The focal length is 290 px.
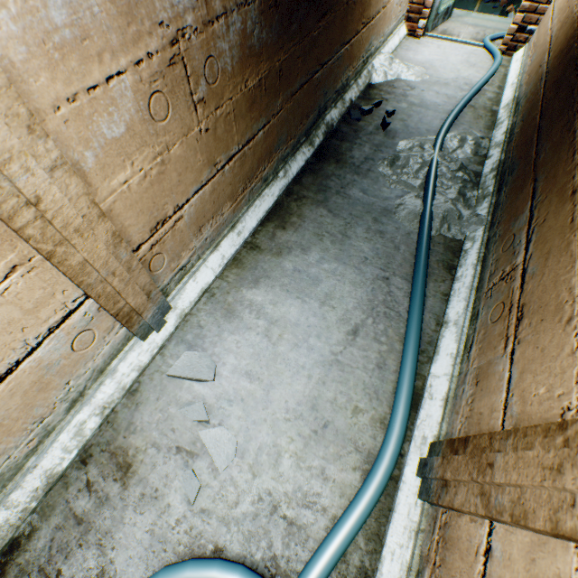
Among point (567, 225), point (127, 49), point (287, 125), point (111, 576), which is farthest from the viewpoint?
point (287, 125)

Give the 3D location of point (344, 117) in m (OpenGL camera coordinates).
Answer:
(0.62, 1.90, -3.20)

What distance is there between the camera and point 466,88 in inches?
141

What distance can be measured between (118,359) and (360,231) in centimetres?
189

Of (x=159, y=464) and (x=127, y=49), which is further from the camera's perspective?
(x=159, y=464)

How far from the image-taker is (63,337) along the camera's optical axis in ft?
4.09

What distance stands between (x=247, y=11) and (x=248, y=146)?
2.17 feet

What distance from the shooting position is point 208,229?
190cm

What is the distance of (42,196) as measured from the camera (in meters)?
0.90

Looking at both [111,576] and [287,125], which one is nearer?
[111,576]

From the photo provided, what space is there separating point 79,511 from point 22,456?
38 cm

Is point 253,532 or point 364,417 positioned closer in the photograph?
point 253,532

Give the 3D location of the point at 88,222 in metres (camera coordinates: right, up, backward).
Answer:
(-0.76, 0.25, -1.09)

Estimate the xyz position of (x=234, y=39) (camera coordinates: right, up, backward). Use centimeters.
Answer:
(-27, 124, -143)

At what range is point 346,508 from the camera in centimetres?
137

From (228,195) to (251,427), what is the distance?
4.76ft

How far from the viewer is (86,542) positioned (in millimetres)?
1326

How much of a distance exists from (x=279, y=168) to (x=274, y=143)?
0.26 metres

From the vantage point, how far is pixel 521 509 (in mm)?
759

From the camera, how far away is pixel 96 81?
0.96 m

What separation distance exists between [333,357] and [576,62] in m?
2.46

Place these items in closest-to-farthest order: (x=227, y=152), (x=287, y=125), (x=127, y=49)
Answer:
(x=127, y=49) < (x=227, y=152) < (x=287, y=125)

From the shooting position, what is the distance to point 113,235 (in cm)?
122
